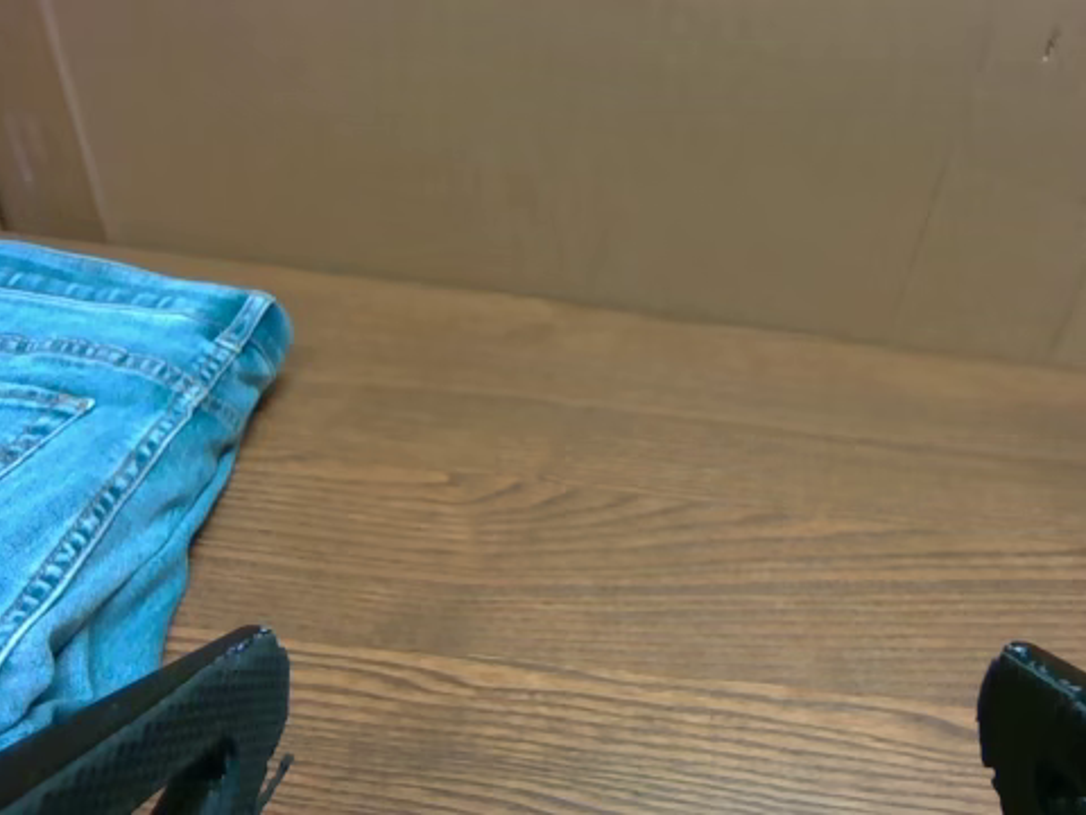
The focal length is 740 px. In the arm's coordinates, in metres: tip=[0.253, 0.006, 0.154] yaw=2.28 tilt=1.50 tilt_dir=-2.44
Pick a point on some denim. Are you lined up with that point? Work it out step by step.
Denim: at (98, 365)
Where the gripper would land, going straight down: below the image
Offset right in the image ≈ -0.247 m
Offset up in the image ≈ 0.246 m
Image right, in the arm's axes = (cos(yaw), sin(yaw)) = (cos(2.28), sin(2.28)) = (-0.651, 0.759)
Image up, in the arm's axes = (-sin(yaw), cos(yaw)) = (-0.759, -0.651)
Move = offset right · image right + offset up · image up = -0.247 · (-0.651, 0.759) + 0.246 · (-0.759, -0.651) = (-0.026, -0.348) m
Target = tip + move = (0.253, 0.006) + (-0.026, -0.348) = (0.227, -0.342) m
Distance to move = √((-0.026)² + (-0.348)²) = 0.349 m
Lined up (within 0.02 m)? 0.349 ≥ 0.02, so no
